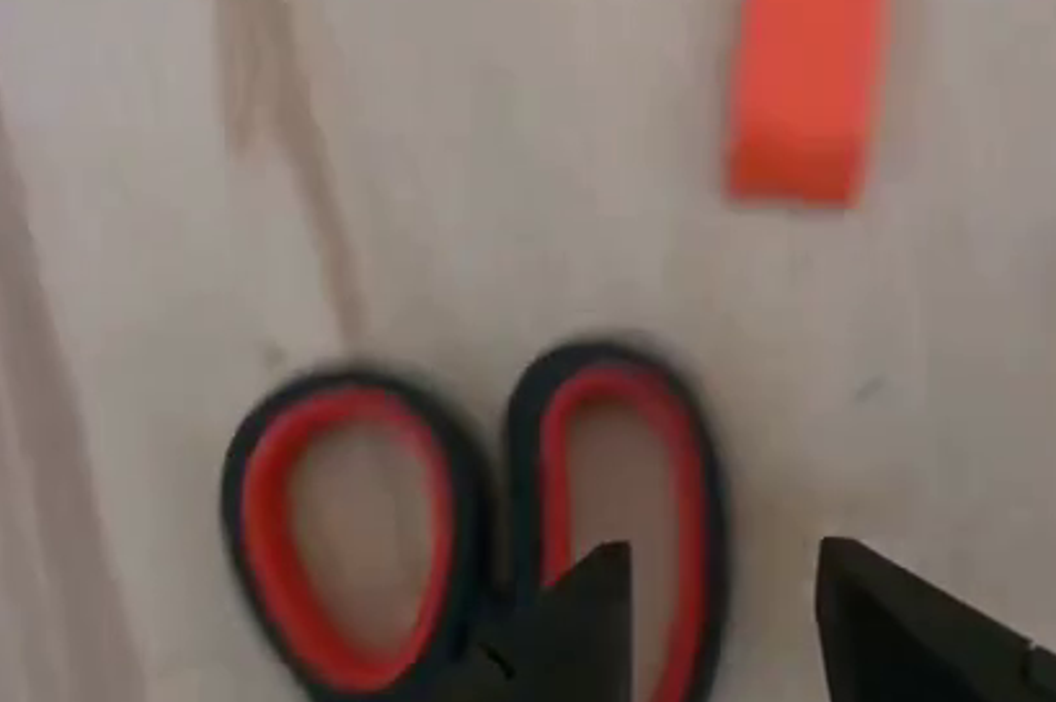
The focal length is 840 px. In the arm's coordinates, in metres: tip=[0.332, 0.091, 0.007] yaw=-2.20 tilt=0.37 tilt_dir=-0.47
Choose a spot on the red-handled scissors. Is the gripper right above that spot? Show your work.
Red-handled scissors: pixel (365, 682)
Where the gripper would land: (718, 556)
Offset right in the image ~ -0.052 m
Offset up in the image ~ -0.019 m
Image right, in the arm's axes = (cos(yaw), sin(yaw)) = (cos(-2.20), sin(-2.20)) = (-0.589, -0.808)
Image up, in the arm's axes = (-sin(yaw), cos(yaw)) = (0.808, -0.589)
Move = offset right * image right + offset up * image up = -0.052 * (-0.589, -0.808) + (-0.019) * (0.808, -0.589) = (0.015, 0.053) m
New position = tip + move = (0.332, 0.091) + (0.015, 0.053) = (0.347, 0.144) m
Distance to move = sqrt(0.015**2 + 0.053**2) = 0.055 m
Lined up (within 0.02 m)? 0.055 >= 0.02, so no
